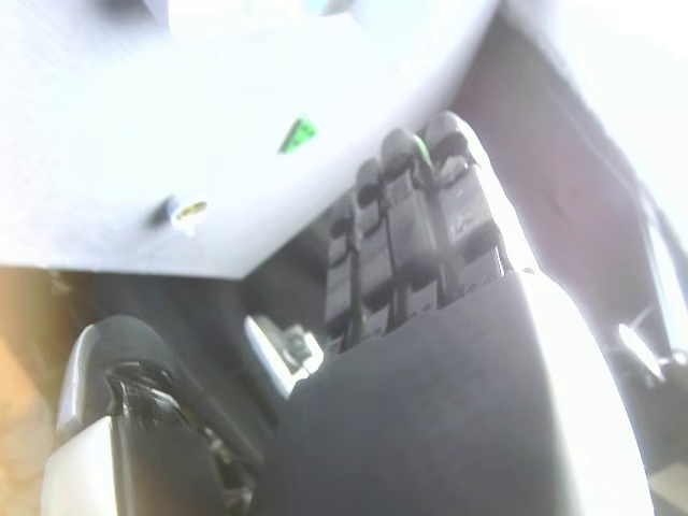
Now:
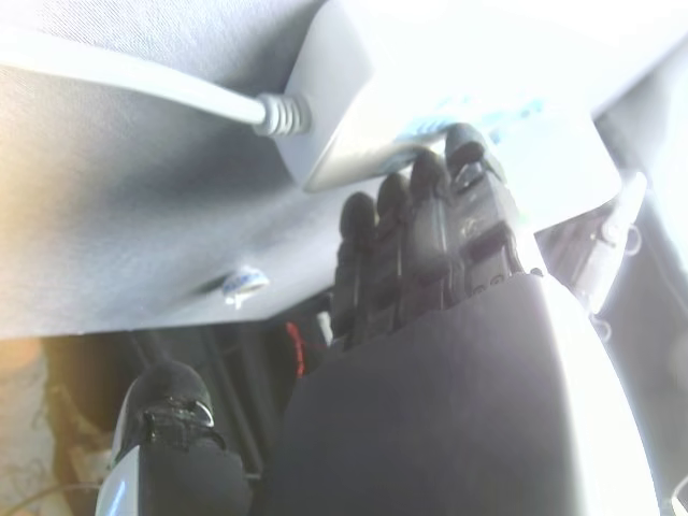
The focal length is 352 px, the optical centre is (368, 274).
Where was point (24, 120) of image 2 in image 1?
out of view
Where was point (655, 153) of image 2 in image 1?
[554, 26]
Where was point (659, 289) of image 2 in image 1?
[588, 158]
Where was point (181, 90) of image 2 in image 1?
out of view
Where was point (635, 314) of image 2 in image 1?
[572, 187]
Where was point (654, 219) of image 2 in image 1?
[572, 95]
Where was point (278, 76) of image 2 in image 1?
out of view
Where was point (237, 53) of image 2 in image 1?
out of view
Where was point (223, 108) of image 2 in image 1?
out of view
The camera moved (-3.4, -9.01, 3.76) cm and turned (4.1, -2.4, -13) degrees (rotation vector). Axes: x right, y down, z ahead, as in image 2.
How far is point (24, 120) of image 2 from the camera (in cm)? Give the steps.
Same point in image 1: out of view, so can't triangulate
Estimated depth ≈ 9.1 cm
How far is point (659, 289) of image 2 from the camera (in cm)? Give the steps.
Same point in image 1: (588, 158)
Lens distortion: small
Without the rotation = (588, 158) rotated by (-4.1, 2.4, 13) degrees = (623, 237)
Disparity in y = 237 - 289 = -52 px
Pixels from centre = 237 - 274 = -37 px
Depth = (focal length · move down - pixels from centre · move ahead) / disparity = (352 · (-9.01) - (-37) · 3.76) / (-52) = (-3171.52 - (-139.12)) / (-52) = -3032.4 / (-52) = 58.3 cm
